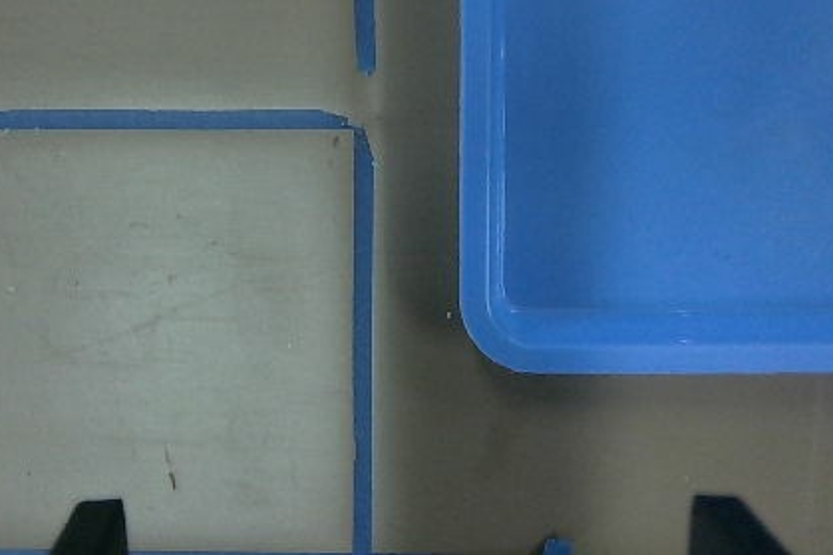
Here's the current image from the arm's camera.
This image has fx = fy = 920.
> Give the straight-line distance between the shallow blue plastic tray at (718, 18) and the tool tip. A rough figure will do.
37 cm.
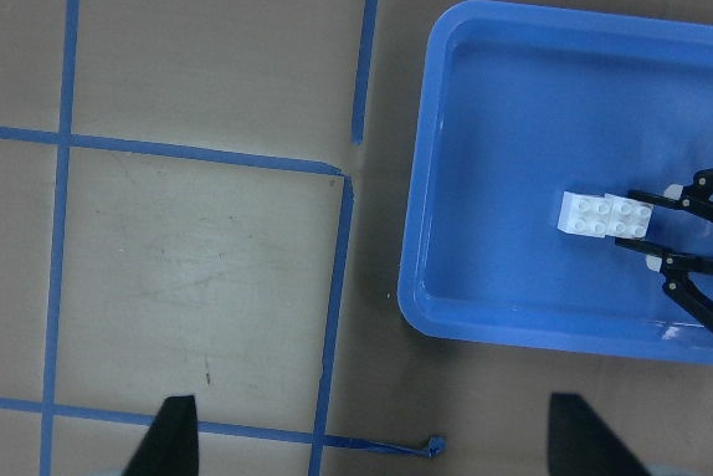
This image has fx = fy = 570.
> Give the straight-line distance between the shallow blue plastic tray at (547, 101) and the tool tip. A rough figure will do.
38 cm.
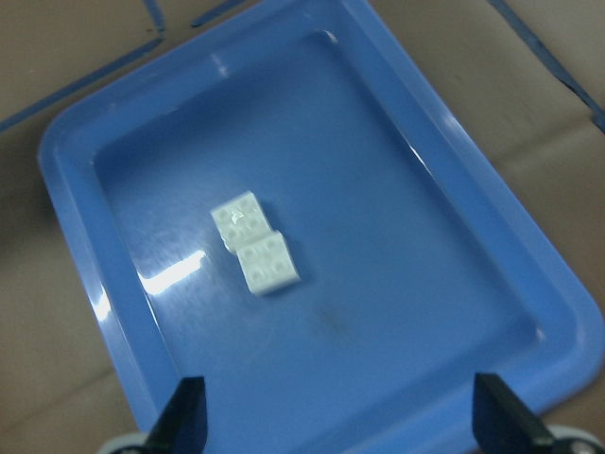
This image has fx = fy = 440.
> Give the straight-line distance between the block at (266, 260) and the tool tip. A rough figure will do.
14 cm.
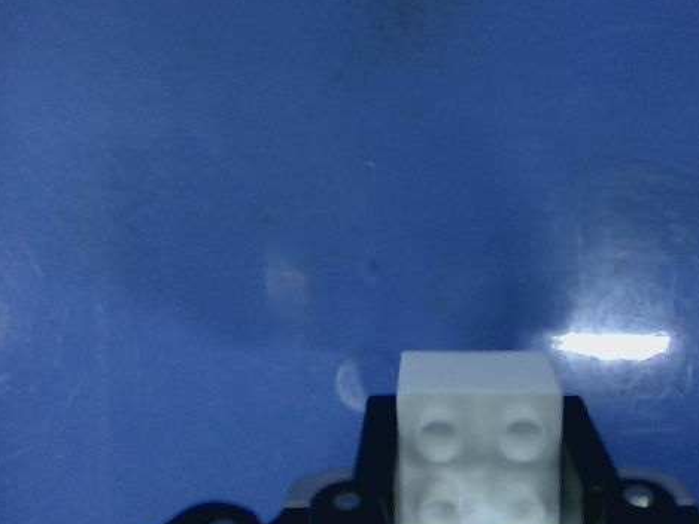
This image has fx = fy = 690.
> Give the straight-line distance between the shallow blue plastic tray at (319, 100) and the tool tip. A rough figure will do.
9 cm.
